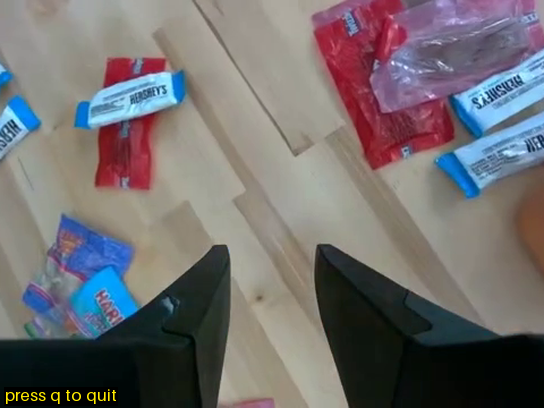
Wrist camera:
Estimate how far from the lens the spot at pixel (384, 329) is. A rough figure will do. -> 0.07 m
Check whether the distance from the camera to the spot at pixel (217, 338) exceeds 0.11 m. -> nope
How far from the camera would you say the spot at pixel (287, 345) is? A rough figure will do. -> 0.27 m
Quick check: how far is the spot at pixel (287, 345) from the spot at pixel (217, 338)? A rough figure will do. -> 0.21 m
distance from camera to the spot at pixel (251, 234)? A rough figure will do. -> 0.28 m
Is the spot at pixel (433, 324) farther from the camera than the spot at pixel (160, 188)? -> nope
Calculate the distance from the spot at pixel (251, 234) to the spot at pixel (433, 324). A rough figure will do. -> 0.22 m
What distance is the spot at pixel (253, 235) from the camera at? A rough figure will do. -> 0.28 m
